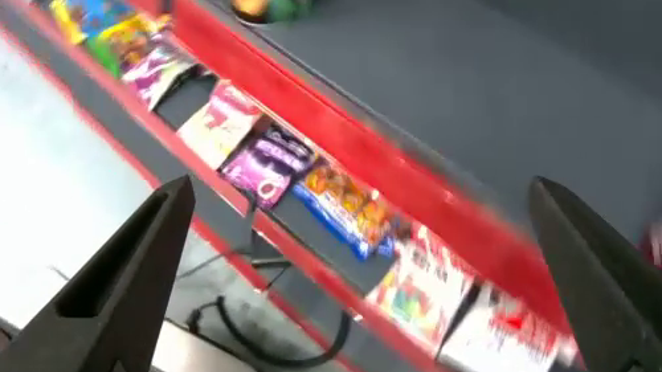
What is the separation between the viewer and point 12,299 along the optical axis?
1.186 metres

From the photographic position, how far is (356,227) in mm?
668

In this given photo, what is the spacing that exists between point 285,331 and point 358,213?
55.5 centimetres

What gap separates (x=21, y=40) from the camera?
149.5 cm

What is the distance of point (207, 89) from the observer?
843 millimetres

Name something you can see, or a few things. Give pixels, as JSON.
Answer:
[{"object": "cable", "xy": [254, 350]}]

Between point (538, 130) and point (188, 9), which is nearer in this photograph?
point (538, 130)

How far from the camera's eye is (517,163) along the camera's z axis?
27.1 cm

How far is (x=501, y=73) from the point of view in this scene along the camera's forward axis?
0.308 metres

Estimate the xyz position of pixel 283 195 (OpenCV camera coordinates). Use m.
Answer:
(-0.076, 0.019, 0.721)

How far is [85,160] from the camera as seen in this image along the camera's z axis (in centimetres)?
133.8

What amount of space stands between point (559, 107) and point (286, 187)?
48.8 cm

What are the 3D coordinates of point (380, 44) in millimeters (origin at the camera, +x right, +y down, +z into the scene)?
(37, -102, 324)

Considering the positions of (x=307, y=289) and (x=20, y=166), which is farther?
(x=20, y=166)

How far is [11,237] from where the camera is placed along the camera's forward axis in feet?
4.144

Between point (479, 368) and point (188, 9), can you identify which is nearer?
point (188, 9)

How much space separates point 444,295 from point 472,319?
49mm

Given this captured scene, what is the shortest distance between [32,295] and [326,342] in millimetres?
836
